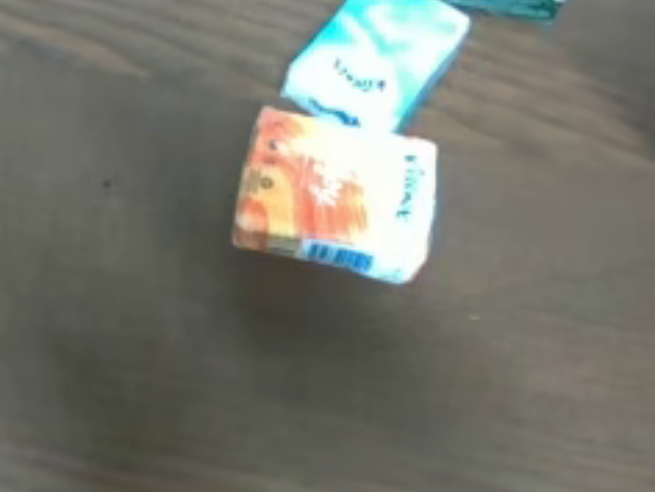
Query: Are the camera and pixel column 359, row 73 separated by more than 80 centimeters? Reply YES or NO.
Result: NO.
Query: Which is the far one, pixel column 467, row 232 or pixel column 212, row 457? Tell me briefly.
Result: Pixel column 467, row 232 is more distant.
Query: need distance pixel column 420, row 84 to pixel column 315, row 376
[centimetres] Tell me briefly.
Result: Somewhere around 12.9 centimeters.
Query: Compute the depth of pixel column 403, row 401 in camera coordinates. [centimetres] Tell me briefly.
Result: Close to 34.4 centimeters.
